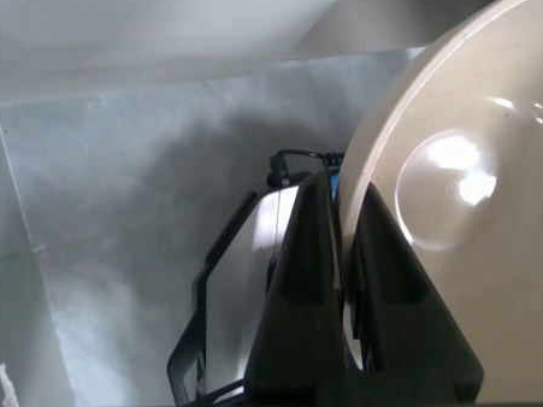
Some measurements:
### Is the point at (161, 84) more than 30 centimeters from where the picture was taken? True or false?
True

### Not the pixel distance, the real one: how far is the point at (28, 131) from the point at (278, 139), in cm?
Roughly 39.2 centimeters

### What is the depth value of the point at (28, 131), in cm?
Roughly 60.3 centimeters

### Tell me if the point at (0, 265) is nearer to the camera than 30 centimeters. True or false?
False

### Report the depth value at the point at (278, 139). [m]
Roughly 0.731 meters

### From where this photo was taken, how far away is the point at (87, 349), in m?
Roughly 0.672 meters

